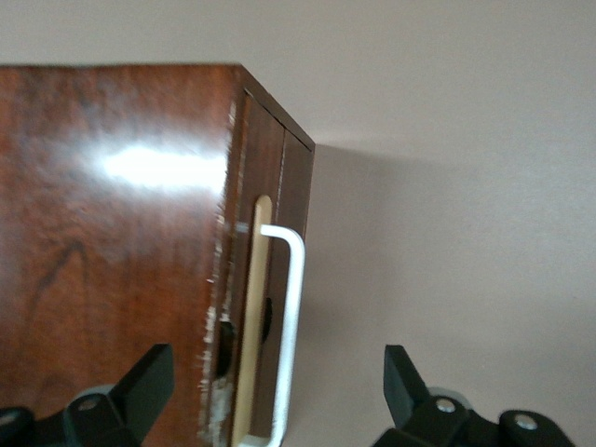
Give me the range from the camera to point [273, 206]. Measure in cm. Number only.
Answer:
27.8
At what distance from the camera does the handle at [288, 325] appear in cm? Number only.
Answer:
24.6
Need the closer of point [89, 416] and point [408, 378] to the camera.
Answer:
point [89, 416]
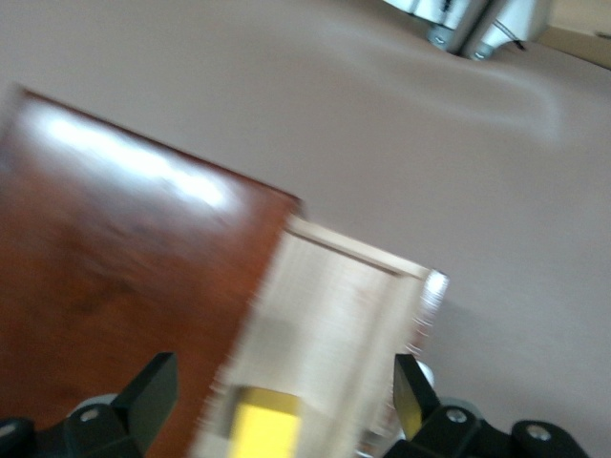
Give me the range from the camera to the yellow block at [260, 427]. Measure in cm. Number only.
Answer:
32.2
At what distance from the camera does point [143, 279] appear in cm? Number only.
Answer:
28.8
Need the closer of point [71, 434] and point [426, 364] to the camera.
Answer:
point [71, 434]
